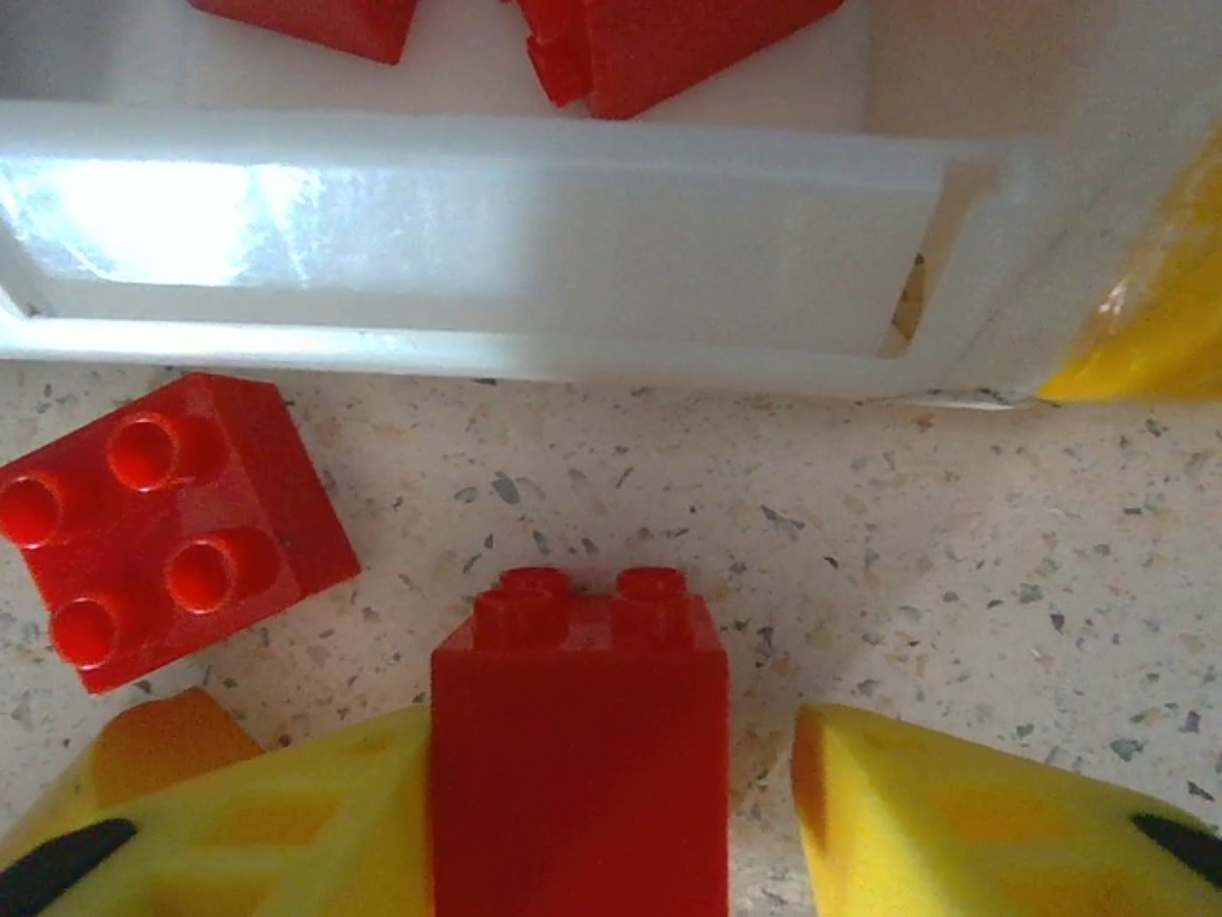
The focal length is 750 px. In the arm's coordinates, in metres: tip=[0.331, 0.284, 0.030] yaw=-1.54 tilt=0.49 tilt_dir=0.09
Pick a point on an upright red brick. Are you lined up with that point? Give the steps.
Upright red brick: at (577, 755)
Where the gripper would land: (625, 743)
Gap right in the picture: about -0.004 m
Gap up in the picture: about 0.004 m
Picture right, in the arm's axes = (cos(yaw), sin(yaw)) = (cos(-1.54), sin(-1.54)) = (0.031, -1.000)
Picture up, in the arm's axes = (-sin(yaw), cos(yaw)) = (1.000, 0.031)
Move = gap right * picture right + gap up * picture up = -0.004 * (0.031, -1.000) + 0.004 * (1.000, 0.031) = (0.004, 0.004) m
New position = tip + move = (0.331, 0.284) + (0.004, 0.004) = (0.335, 0.288) m
Distance to move = sqrt(0.004^2 + 0.004^2) = 0.006 m
Lined up (within 0.02 m)? 0.006 < 0.02, so yes
